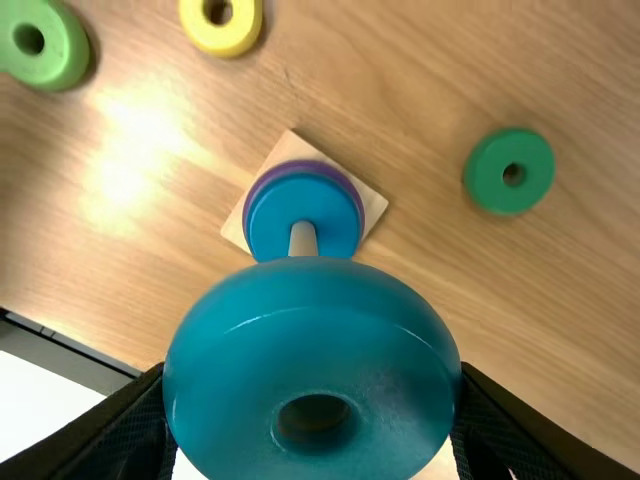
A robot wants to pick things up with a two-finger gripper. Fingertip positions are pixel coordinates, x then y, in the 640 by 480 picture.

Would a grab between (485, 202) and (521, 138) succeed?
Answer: No

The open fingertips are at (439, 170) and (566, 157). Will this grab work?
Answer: Yes

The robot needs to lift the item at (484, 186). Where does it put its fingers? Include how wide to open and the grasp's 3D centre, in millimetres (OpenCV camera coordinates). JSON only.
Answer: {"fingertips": [[484, 223], [523, 112]], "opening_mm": 79, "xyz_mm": [133, -50, 270]}

